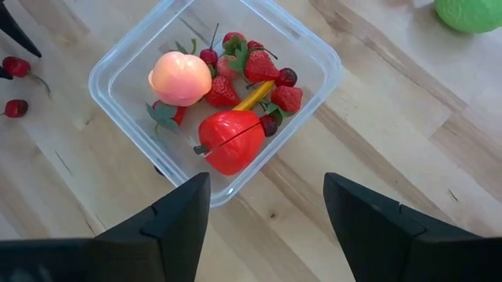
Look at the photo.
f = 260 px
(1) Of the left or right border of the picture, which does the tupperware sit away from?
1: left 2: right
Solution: 2
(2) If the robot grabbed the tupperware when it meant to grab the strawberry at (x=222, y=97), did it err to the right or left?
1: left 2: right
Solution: 1
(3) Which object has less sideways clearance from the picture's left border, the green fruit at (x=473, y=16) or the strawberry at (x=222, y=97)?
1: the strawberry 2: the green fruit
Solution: 1
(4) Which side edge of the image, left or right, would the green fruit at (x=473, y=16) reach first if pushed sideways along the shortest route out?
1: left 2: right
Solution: 2
